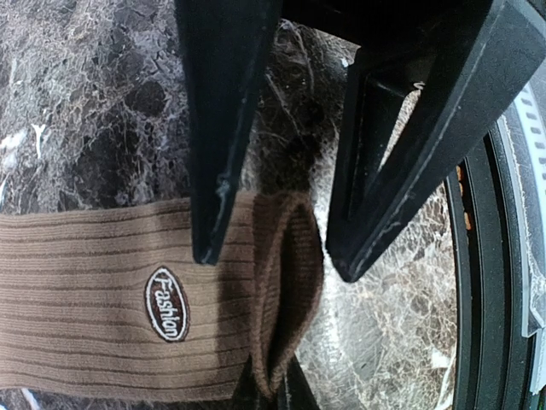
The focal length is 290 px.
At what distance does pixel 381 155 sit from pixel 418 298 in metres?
0.067

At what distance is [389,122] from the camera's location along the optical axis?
8.7 cm

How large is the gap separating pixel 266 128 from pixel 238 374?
0.093 m

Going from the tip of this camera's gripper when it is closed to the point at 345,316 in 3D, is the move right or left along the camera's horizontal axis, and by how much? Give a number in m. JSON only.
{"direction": "right", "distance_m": 0.028}

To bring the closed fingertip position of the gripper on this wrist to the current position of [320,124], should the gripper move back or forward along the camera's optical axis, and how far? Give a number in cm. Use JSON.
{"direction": "forward", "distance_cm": 2.2}

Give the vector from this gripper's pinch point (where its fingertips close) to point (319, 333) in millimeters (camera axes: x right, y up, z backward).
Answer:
(17, 7, -9)

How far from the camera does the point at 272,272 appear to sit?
8.6 centimetres

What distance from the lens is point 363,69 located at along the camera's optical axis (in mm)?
85

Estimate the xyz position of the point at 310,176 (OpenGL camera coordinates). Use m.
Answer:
(0.017, 0.011, -0.110)

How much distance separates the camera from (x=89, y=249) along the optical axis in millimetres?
92

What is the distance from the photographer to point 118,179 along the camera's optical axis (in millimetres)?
98

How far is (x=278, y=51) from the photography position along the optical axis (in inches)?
4.60

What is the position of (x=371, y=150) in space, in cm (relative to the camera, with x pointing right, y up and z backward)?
(3.2, 1.7, -8.3)

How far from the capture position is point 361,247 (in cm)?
6.7

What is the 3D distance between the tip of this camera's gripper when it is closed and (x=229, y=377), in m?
0.018

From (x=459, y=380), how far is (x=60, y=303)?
18.2cm

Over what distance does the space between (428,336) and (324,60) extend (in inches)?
5.22

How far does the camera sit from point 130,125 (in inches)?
4.02

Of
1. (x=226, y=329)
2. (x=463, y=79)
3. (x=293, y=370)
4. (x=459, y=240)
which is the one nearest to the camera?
(x=463, y=79)

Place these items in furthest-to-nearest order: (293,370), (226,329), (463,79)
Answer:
1. (226,329)
2. (293,370)
3. (463,79)

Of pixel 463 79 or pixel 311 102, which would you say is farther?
pixel 311 102

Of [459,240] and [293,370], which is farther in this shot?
[459,240]

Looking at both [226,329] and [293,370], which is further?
[226,329]

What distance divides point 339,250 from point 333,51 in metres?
0.096

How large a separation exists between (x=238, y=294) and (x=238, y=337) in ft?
0.053

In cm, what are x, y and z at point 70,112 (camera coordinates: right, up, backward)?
(-8.1, 3.9, -9.9)

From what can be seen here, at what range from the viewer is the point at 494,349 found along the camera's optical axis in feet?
0.367
